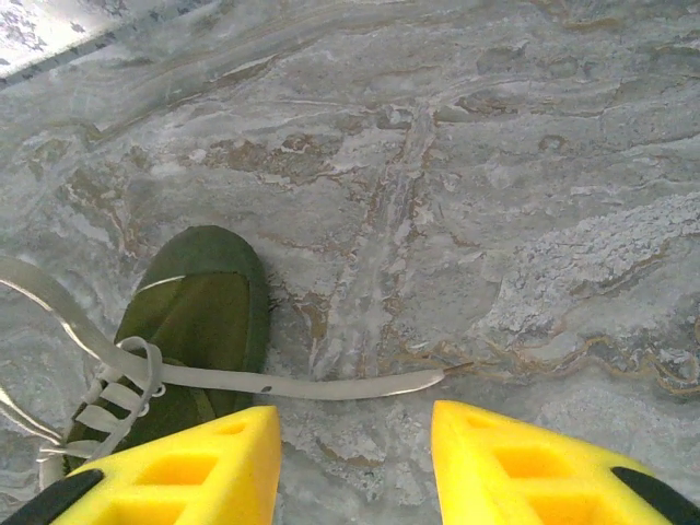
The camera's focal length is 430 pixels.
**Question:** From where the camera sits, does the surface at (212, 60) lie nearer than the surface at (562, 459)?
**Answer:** No.

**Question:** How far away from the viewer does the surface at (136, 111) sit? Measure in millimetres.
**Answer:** Somewhere near 406 millimetres.

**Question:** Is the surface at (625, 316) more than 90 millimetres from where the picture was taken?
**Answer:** Yes.

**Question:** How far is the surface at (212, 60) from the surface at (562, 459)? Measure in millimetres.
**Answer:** roughly 426 millimetres

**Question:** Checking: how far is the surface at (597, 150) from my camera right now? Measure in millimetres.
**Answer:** 244 millimetres.

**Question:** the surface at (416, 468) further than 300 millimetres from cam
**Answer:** No.

